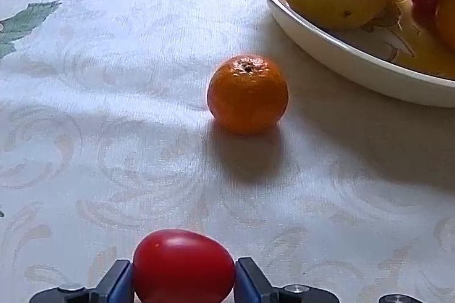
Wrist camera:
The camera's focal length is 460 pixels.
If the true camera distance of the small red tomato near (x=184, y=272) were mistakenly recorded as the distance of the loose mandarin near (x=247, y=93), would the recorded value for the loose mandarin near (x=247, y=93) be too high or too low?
Too low.
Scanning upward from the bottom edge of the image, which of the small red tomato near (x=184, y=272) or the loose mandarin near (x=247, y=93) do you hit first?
The small red tomato.
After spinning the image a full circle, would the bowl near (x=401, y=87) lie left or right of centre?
Right.
